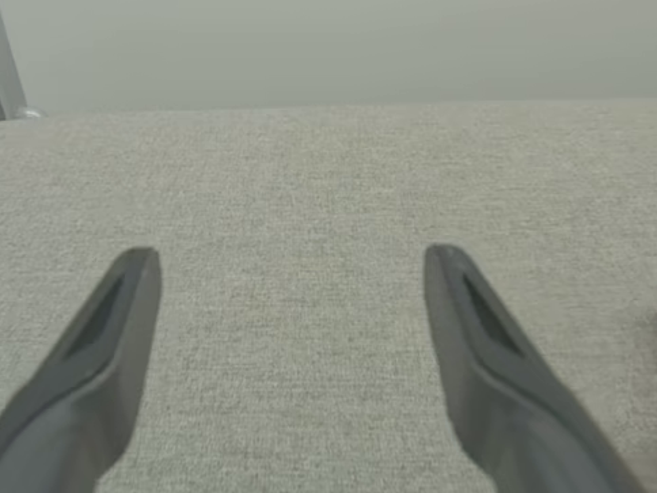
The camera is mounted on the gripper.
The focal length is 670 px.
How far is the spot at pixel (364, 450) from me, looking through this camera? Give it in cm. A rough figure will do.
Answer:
21cm
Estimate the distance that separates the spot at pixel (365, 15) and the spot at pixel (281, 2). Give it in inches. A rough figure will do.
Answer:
3in
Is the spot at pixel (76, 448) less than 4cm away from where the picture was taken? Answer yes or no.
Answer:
no
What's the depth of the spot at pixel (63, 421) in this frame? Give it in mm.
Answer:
70mm
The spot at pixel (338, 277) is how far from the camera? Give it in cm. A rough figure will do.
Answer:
28cm
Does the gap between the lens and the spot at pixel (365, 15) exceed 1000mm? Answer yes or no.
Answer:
no
